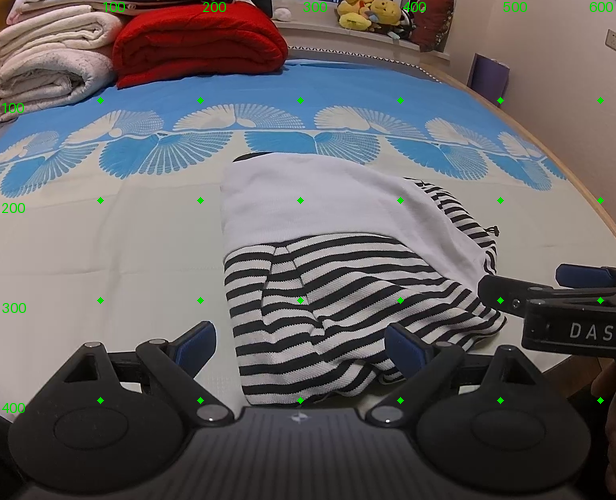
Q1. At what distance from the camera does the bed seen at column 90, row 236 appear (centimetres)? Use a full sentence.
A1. The camera sees the bed seen at column 90, row 236 at a depth of 35.4 cm.

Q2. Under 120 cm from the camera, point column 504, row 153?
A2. yes

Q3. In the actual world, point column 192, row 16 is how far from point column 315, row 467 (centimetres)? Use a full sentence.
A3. The distance of point column 192, row 16 from point column 315, row 467 is about 103.3 cm.

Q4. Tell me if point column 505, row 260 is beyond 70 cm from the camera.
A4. no

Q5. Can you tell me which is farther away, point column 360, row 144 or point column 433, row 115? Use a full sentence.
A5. Between point column 360, row 144 and point column 433, row 115, the object deeper in the scene is point column 433, row 115.

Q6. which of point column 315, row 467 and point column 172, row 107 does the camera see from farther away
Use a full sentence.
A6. Looking at point column 315, row 467 and point column 172, row 107, the one further back is point column 172, row 107.

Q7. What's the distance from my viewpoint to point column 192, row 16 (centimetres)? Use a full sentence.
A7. Relative to the camera, point column 192, row 16 sits at a depth of 66.6 cm.

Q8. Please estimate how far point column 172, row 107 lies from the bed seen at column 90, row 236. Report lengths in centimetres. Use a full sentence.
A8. distance from point column 172, row 107 to the bed seen at column 90, row 236 is roughly 45.1 cm

